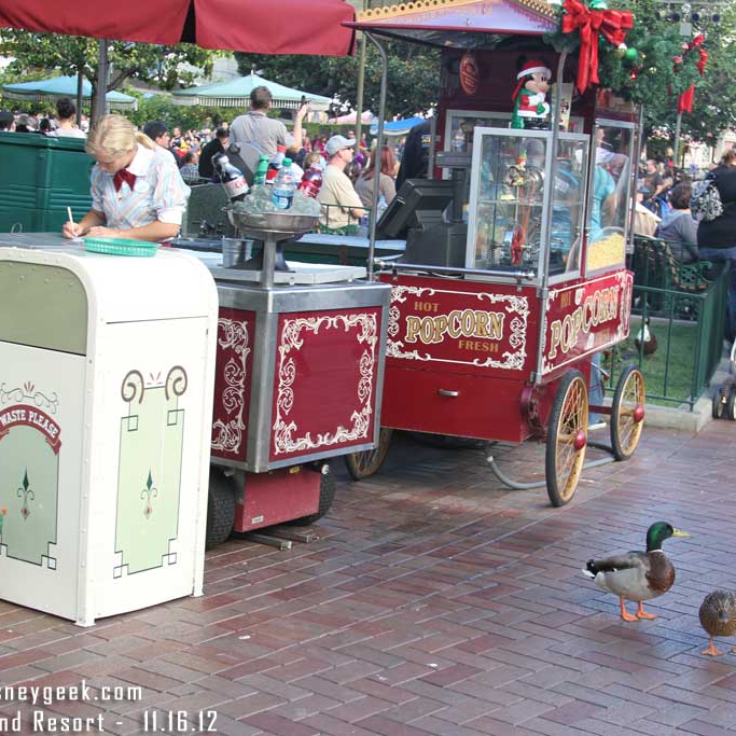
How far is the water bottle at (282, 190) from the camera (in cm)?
615.2
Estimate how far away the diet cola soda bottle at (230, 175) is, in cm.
764.8
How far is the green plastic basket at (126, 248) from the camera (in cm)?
539.5
